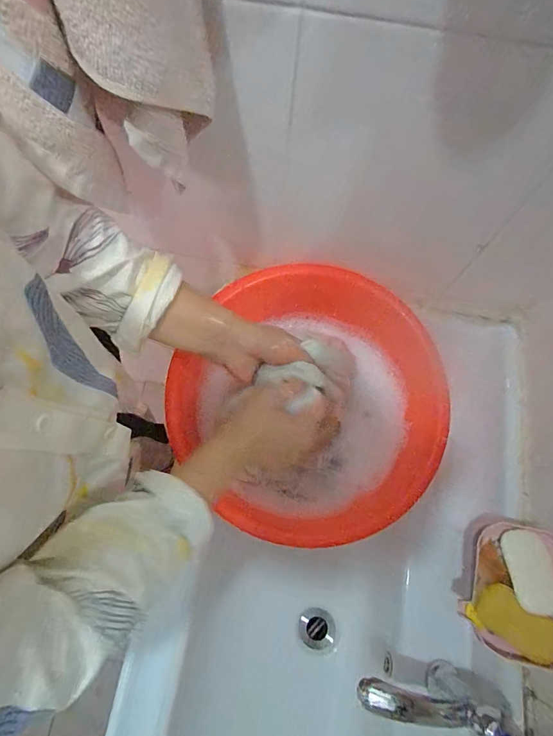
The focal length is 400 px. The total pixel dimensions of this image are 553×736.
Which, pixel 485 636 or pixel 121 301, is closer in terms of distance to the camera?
pixel 121 301

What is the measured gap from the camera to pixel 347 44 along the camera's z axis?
0.318 m

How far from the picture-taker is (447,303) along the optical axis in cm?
62.2

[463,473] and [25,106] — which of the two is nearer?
[25,106]

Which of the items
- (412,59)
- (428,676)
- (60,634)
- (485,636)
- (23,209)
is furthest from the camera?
(428,676)

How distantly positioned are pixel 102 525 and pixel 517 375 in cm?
54.5

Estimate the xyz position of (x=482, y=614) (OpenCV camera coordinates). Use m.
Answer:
(0.214, 0.258, 0.408)

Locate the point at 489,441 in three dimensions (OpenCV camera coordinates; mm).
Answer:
(299, 104, 563)

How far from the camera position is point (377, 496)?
52.0 cm

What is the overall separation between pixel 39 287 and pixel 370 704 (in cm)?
50.8

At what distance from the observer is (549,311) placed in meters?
0.518

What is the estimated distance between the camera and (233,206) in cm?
49.7

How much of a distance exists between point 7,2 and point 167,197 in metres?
0.254

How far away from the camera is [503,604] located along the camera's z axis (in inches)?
15.89

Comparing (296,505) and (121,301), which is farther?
(296,505)

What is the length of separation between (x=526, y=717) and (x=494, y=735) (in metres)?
0.087

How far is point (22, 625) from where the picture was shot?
0.236 m

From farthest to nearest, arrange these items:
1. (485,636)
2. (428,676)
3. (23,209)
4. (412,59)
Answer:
1. (428,676)
2. (485,636)
3. (412,59)
4. (23,209)

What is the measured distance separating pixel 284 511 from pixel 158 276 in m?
0.322

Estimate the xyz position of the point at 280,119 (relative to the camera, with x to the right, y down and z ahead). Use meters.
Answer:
(0.003, -0.240, 0.393)

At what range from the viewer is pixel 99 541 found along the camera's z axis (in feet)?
0.990

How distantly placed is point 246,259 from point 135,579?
0.453m

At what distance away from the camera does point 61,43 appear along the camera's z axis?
9.67 inches
